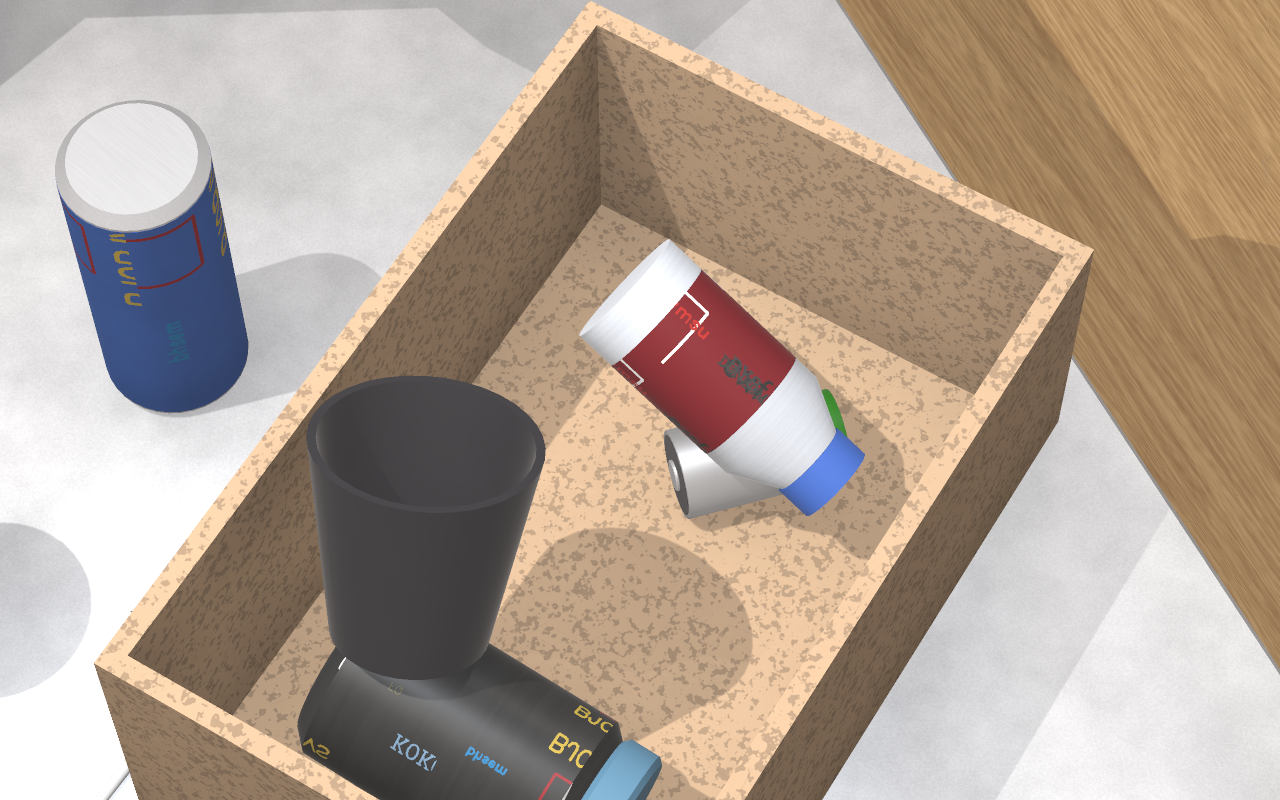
The picture puts the can near (x=153, y=254) at a depth of 1.19 m.
The distance separating the cup near (x=410, y=558) and the can near (x=153, y=254) is roughly 0.17 m.
Seen from the camera, the spot at (x=412, y=682) lies at a depth of 1.15 m.
